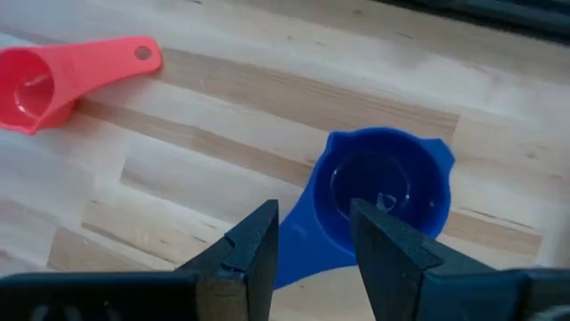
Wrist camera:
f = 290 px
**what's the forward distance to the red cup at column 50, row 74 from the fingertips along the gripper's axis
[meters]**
0.14 m

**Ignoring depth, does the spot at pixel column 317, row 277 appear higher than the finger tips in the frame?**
no

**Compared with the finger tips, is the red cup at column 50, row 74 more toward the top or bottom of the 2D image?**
top

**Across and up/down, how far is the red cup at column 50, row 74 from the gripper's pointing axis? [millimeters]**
202 mm left; 40 mm up

